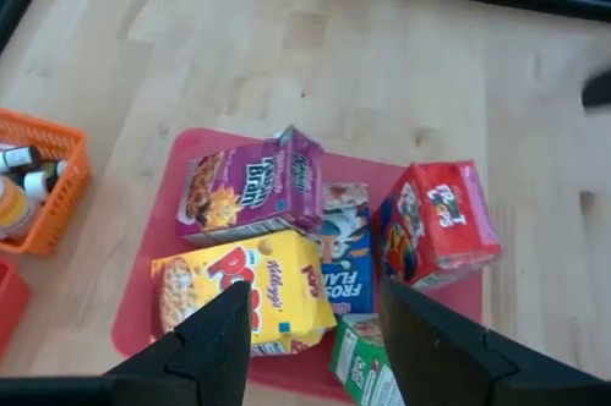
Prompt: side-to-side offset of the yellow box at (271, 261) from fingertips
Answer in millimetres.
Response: left: 14

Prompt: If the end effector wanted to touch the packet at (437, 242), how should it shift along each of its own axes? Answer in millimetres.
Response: right: 87, down: 37, forward: 125

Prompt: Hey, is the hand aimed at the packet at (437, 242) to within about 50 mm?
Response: no

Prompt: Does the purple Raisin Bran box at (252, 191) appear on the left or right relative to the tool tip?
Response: left

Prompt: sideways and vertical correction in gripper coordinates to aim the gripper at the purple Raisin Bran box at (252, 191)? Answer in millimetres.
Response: left: 28, down: 22

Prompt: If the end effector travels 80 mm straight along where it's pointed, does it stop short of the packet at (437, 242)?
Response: yes

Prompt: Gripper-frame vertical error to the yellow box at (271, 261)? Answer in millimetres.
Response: down: 62

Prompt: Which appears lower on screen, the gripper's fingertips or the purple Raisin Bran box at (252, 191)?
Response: the gripper's fingertips

